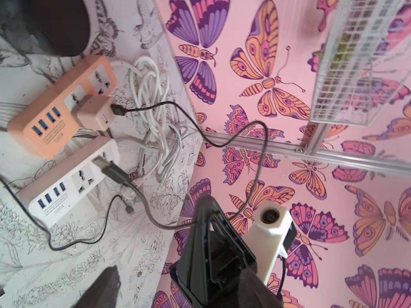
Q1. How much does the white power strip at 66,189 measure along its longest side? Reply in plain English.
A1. The estimated length of the white power strip at 66,189 is 154 mm.

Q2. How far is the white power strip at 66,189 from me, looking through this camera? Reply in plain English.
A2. The range from the camera to the white power strip at 66,189 is 287 mm.

